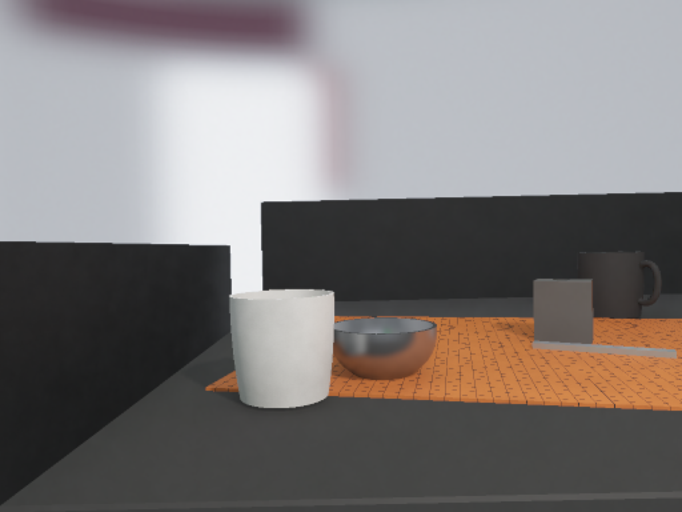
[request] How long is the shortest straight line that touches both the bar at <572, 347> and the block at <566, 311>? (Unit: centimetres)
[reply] 3.4 cm
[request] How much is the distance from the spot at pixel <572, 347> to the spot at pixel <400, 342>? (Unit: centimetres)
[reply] 23.3 cm
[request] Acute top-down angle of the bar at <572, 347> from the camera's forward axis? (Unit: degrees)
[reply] 62 deg
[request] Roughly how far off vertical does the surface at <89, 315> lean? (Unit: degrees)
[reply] 0 deg
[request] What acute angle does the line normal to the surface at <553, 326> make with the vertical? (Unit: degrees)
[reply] 90 deg
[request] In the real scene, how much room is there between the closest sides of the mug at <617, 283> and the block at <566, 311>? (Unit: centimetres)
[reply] 18.3 cm
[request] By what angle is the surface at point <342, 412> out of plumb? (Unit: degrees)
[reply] 90 deg
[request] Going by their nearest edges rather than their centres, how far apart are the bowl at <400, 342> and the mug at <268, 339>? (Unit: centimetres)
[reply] 1.5 cm
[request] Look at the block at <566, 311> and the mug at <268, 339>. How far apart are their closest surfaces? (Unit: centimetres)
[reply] 29.9 cm
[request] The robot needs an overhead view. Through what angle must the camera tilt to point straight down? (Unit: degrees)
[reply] 89 deg
